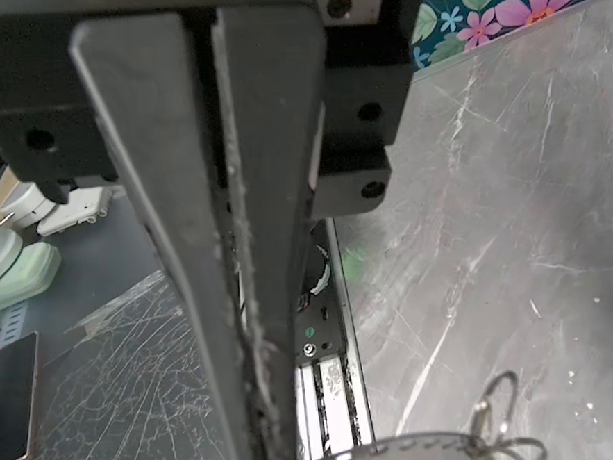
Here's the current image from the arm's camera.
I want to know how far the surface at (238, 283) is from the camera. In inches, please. roughly 3.3in
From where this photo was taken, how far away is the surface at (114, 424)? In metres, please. roughly 0.515m
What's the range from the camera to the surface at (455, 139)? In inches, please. roughly 22.0in
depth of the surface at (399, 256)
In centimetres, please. roughly 49.8cm
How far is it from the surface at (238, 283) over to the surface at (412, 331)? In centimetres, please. roughly 38.9cm
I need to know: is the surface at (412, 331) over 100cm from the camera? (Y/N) N
